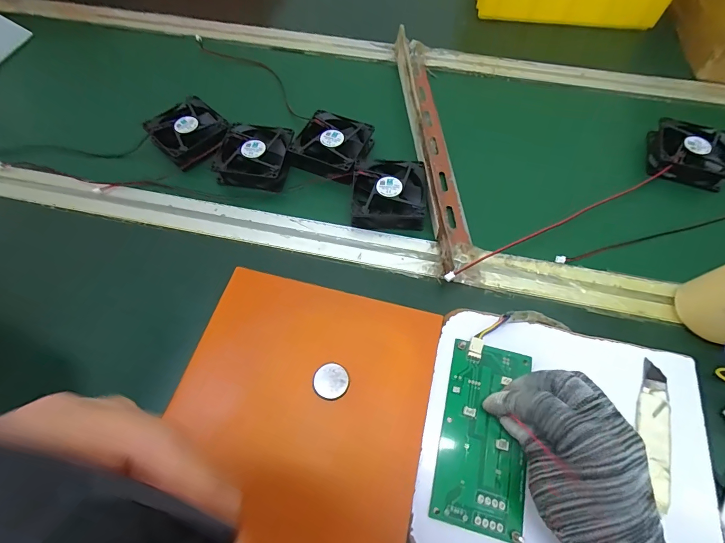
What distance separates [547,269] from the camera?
1.198 ft

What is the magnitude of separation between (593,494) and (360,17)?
90.2cm

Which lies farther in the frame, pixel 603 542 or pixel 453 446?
pixel 453 446

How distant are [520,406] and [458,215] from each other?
0.708 feet

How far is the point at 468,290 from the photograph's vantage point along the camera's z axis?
1.176 ft

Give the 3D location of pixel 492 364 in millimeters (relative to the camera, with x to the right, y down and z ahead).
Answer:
(110, 79, 302)

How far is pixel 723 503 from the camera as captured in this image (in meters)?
0.266

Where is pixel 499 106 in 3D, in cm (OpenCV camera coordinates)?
(19.8, -23.9, 51.4)

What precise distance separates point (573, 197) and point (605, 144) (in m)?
0.081

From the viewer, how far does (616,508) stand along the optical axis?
0.654ft

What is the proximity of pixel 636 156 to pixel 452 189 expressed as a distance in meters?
0.280

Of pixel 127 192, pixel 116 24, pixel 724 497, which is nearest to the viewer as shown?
pixel 724 497

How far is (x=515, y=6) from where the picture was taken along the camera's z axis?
0.560 meters

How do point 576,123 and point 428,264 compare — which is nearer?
point 428,264

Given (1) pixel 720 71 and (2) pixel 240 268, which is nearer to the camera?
(2) pixel 240 268

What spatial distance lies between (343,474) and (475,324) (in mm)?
165

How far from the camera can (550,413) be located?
0.229 metres

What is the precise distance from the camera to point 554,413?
228 millimetres

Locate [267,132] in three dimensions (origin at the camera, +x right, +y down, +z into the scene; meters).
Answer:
(-0.117, -0.171, 0.439)

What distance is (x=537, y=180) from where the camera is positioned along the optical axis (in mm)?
517

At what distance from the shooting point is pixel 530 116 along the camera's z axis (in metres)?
0.513

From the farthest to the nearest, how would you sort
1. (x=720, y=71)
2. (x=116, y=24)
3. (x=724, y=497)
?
(x=116, y=24)
(x=720, y=71)
(x=724, y=497)

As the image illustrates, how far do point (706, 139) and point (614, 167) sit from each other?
0.092 metres
